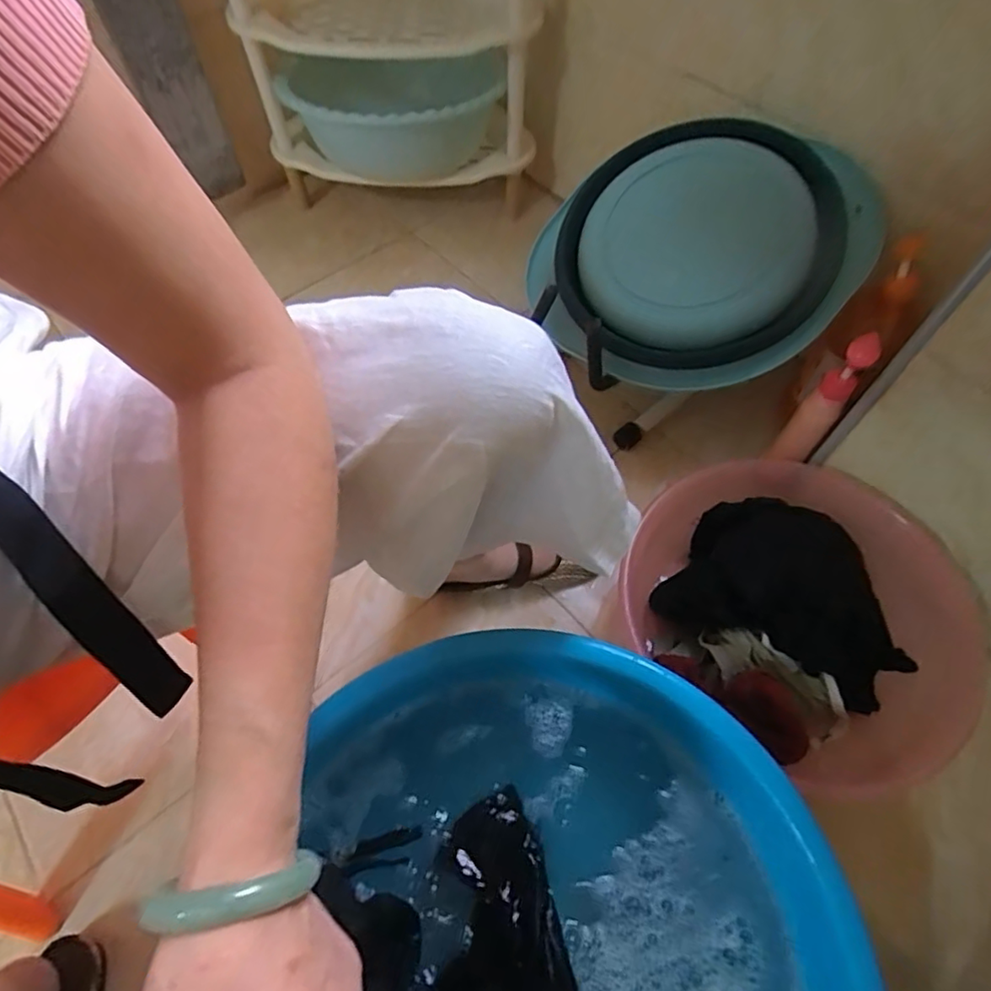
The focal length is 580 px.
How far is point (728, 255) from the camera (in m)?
0.682
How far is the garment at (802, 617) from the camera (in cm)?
65.6
